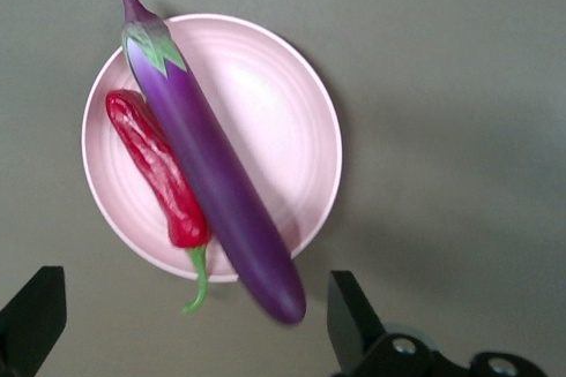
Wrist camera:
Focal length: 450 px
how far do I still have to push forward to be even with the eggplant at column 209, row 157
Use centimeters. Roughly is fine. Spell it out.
Thirteen centimetres.
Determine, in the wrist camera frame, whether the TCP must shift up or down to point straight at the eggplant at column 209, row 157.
Up.
